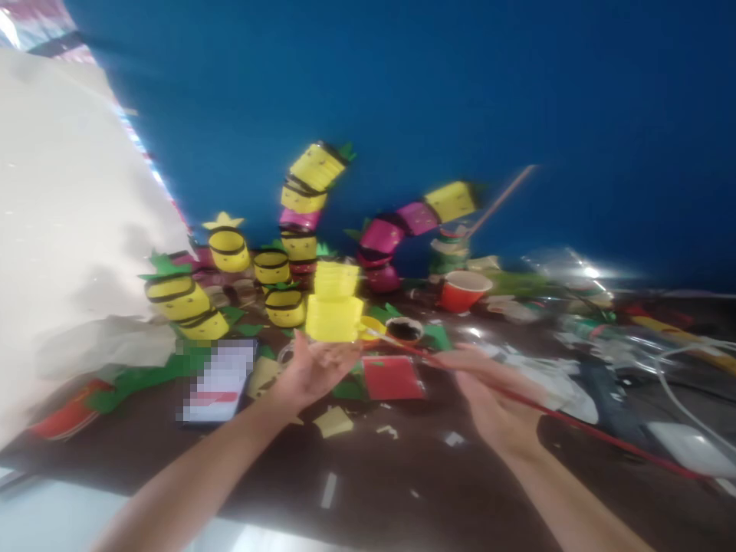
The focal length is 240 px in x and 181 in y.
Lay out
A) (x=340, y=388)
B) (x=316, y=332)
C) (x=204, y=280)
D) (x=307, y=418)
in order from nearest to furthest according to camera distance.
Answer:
(x=316, y=332)
(x=307, y=418)
(x=340, y=388)
(x=204, y=280)

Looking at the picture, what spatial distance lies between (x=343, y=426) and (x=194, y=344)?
28.1cm

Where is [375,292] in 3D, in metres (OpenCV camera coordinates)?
(0.013, 0.048, 0.529)

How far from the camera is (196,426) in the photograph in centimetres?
28.1

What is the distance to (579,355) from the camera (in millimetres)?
432

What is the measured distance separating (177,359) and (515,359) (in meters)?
0.508

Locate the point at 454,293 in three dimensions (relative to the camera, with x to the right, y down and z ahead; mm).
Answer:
(149, 40, 464)

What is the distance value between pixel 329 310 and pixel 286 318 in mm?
158

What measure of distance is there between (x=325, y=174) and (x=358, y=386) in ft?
1.341

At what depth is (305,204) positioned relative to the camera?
1.249 feet

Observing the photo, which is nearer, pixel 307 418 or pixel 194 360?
pixel 307 418

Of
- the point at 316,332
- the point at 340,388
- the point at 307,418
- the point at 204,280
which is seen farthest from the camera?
the point at 204,280

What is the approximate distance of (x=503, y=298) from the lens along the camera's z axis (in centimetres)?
54.2

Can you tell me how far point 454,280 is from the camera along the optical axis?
47.4 cm

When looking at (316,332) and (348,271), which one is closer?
(316,332)

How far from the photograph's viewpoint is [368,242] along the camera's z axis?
423 mm

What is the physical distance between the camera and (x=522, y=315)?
1.600 feet

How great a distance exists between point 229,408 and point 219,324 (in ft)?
0.533

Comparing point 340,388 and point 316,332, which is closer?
point 316,332

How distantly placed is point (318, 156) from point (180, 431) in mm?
513

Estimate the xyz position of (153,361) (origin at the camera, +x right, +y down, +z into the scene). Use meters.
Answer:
(-0.306, 0.164, 0.305)

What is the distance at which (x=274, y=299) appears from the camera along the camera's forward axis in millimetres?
399

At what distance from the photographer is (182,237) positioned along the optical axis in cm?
43.7
